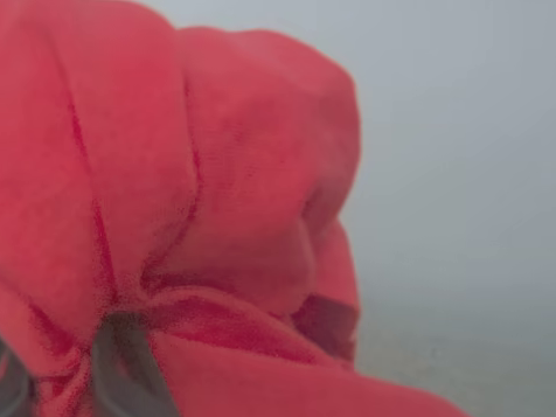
Input: What's the depth of the spot at (391, 269) in this frame, in mm? Format: JSON
Output: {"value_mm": 592}
Input: What's the depth of the spot at (421, 271) in this frame, in mm? Format: JSON
Output: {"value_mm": 588}
Input: What's the depth of the spot at (516, 237) in this frame, in mm? Format: JSON
Output: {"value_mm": 553}
Input: What's the depth of the spot at (515, 234) in this frame, in mm? Format: JSON
Output: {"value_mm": 551}
